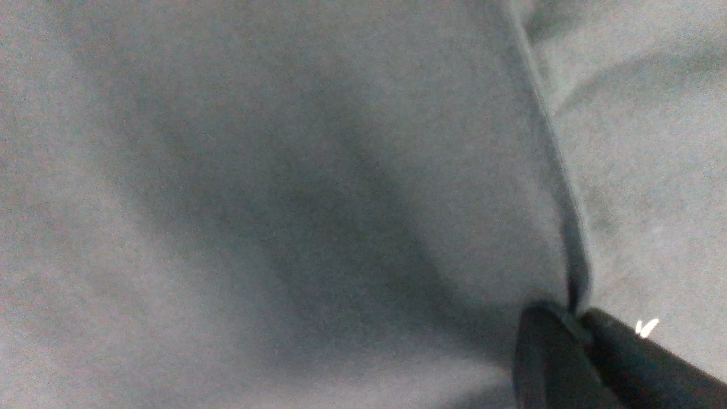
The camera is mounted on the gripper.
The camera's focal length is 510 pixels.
Let me know the depth of the spot at column 141, row 254.
A. 150 millimeters B. 97 millimeters C. 232 millimeters D. 361 millimeters
A
Let me know the depth of the spot at column 59, row 206.
A. 222 millimeters B. 98 millimeters C. 65 millimeters D. 148 millimeters
D
Let me know the depth of the spot at column 81, row 336.
A. 1182 millimeters B. 295 millimeters C. 148 millimeters D. 591 millimeters
C
